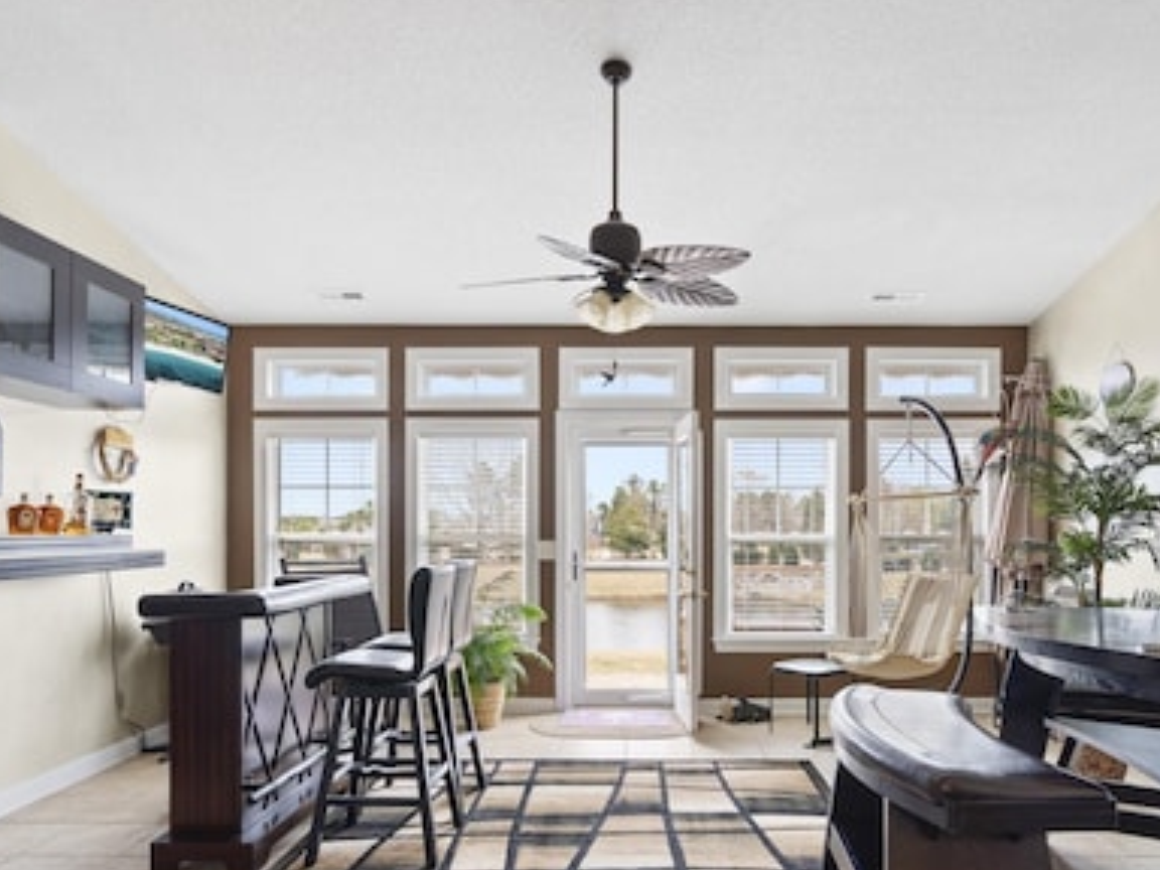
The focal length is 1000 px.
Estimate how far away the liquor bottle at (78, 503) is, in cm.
461.3
